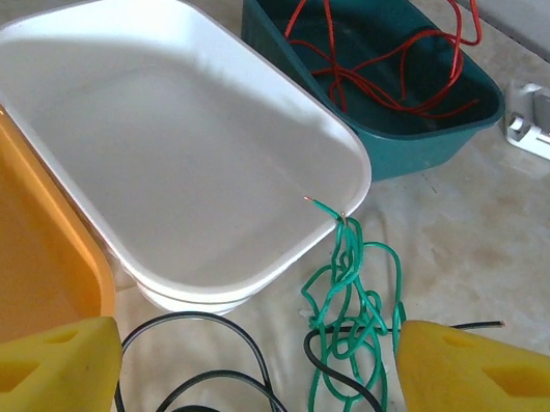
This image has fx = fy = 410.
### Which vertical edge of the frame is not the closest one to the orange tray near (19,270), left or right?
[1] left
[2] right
[2] right

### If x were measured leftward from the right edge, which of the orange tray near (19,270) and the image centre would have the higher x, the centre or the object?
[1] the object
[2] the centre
[1] the object

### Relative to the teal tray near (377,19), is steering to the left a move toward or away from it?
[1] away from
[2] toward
[1] away from

